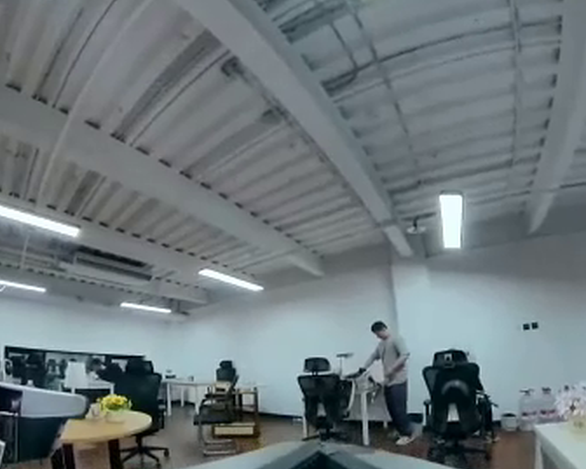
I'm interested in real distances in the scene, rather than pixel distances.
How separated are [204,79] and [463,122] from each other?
211.1 centimetres

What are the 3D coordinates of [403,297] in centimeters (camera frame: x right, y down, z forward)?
(170.8, 91.1, 374.2)

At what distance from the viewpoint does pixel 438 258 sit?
3731 mm

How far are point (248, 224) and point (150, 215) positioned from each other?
137.2 centimetres

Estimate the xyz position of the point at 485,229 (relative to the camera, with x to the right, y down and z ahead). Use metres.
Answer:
(2.872, -0.226, 3.448)

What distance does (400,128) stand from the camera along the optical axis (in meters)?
2.26

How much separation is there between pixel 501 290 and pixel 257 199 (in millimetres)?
3582

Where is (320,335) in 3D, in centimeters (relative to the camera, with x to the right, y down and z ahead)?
(47.9, 181.1, 447.6)

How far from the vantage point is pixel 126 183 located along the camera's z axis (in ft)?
7.80

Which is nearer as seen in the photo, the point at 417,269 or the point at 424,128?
the point at 424,128

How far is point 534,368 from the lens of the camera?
93.49 inches

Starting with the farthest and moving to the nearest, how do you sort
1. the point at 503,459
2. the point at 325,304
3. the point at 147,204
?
the point at 325,304 > the point at 147,204 > the point at 503,459

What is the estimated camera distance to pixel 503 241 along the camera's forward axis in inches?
127.87

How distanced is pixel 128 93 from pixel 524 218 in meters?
4.86

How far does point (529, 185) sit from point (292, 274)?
427.4cm

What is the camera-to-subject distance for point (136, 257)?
411.2cm

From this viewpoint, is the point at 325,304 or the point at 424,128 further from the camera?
the point at 325,304

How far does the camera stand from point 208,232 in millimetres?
4056

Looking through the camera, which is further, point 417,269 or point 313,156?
point 417,269

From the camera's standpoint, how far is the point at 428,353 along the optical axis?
3.22 m

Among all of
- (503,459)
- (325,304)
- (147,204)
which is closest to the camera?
(503,459)

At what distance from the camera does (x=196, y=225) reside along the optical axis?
3.87 m

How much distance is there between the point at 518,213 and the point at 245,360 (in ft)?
19.08
